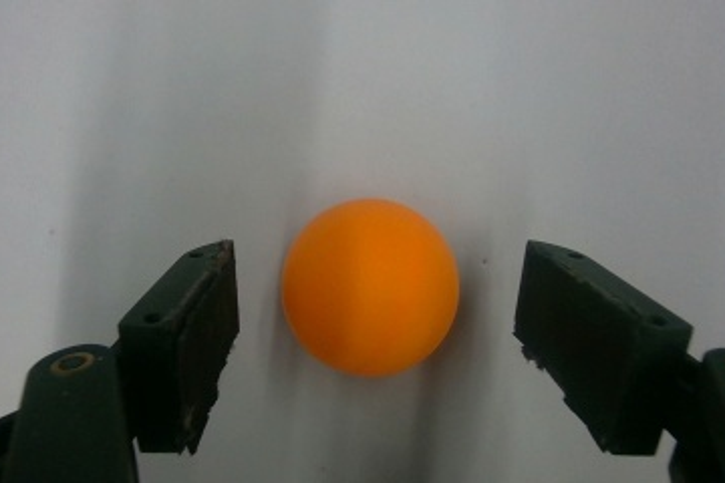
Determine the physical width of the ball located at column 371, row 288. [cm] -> 3.9 centimeters
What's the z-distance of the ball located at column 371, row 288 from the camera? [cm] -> 8.8 centimeters
